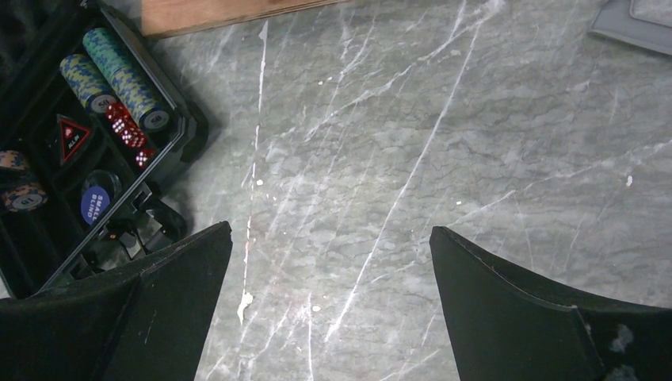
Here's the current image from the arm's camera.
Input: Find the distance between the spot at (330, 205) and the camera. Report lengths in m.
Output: 0.344
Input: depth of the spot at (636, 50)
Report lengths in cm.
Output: 27.1
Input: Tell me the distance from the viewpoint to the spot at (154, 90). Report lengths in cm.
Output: 37.0
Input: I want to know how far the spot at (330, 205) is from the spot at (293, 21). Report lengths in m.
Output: 0.199
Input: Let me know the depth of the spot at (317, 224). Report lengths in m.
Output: 0.347
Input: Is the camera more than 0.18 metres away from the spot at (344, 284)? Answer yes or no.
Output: Yes.
